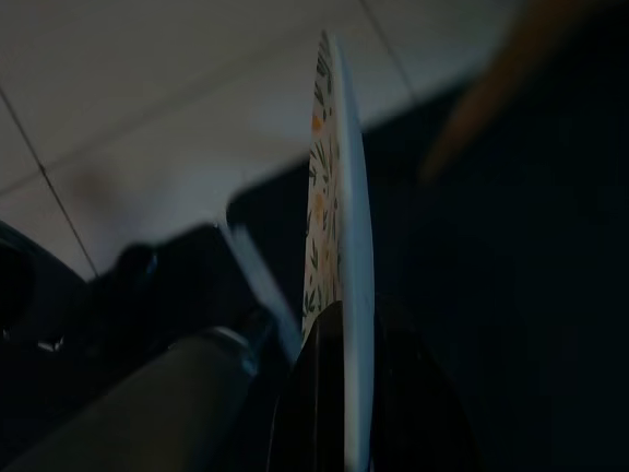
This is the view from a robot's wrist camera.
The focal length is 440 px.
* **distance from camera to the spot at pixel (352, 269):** 8cm.
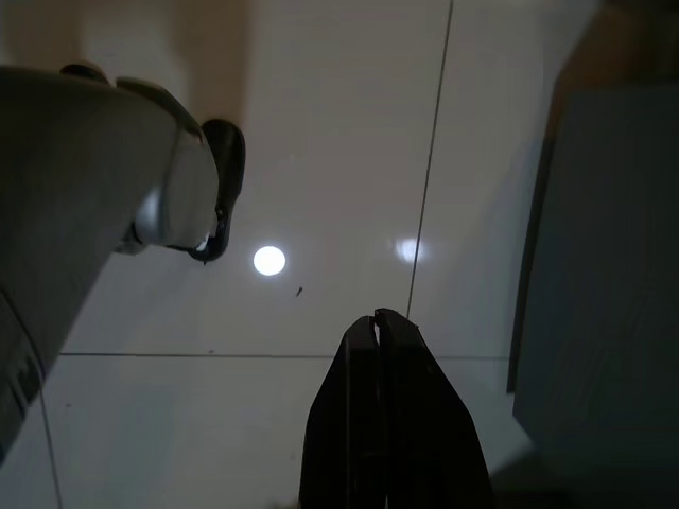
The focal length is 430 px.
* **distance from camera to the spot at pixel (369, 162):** 63cm.
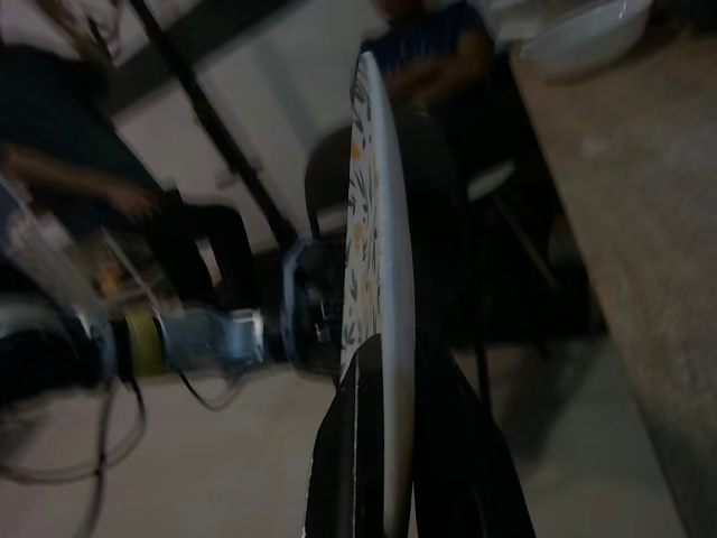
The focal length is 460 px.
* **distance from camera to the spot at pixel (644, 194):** 32cm.
